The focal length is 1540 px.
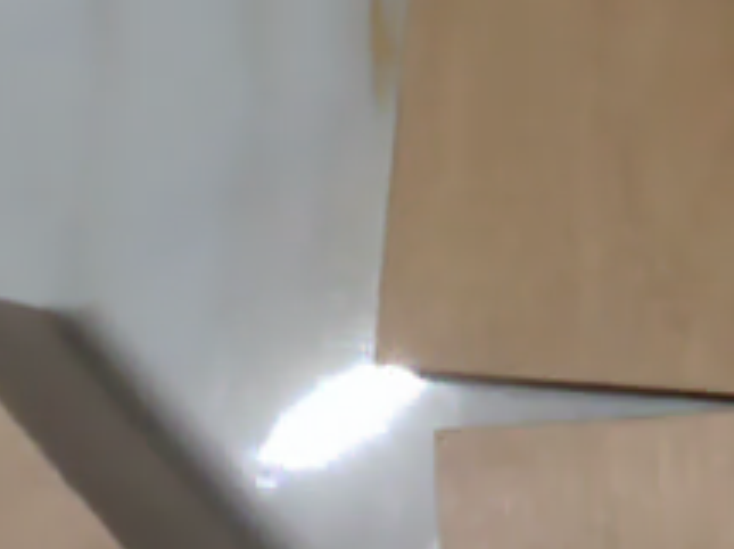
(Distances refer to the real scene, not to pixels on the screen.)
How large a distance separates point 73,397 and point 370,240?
2.22 inches

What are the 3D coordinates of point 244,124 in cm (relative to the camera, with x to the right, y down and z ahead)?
(-2.1, -2.6, 26.9)

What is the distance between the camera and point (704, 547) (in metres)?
0.205

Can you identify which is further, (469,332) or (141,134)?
(141,134)

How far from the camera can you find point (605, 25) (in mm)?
202

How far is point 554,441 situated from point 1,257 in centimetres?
11.3

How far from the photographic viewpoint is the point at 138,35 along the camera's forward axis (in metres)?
0.274

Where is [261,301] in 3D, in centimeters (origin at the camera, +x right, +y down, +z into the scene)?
(-1.8, 0.5, 26.5)

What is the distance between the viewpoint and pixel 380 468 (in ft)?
0.850

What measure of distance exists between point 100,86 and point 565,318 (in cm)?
11.2

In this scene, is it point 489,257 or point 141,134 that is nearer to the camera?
point 489,257

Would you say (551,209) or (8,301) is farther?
(8,301)

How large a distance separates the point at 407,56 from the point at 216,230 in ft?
0.241

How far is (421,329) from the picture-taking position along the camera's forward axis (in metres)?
0.201

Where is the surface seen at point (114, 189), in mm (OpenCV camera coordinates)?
(-44, -15, 271)

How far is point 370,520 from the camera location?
0.848 feet

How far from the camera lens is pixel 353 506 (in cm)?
25.9

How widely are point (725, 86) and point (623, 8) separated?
0.017 meters

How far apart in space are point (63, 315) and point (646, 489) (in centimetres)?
11.3

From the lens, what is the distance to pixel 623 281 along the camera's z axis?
0.198 metres

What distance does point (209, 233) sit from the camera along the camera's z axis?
0.268m
